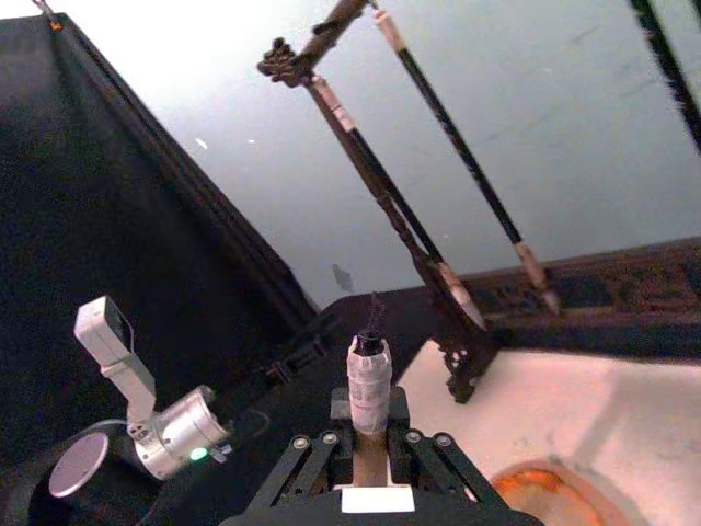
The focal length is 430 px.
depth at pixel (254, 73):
26.3 inches.
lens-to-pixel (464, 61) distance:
17.2 inches.
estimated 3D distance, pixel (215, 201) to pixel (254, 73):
16.2 inches.
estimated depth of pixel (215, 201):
39.9 inches.
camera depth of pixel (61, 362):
31.9 inches.
